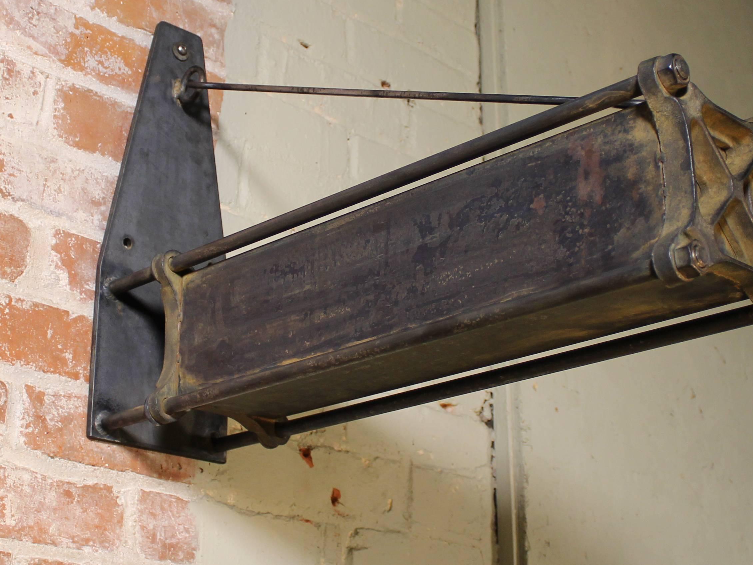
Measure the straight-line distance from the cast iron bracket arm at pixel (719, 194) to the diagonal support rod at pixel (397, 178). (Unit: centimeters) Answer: 28.1 cm
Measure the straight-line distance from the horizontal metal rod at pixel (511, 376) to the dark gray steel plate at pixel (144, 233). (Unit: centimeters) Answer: 43.9 cm
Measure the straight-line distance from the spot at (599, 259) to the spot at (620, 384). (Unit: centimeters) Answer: 93.7 cm
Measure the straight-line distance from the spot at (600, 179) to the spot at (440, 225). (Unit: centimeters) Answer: 15.2 cm
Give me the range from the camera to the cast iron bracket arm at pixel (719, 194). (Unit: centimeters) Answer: 106.9 cm
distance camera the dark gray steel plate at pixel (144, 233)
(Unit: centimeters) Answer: 146.1 cm
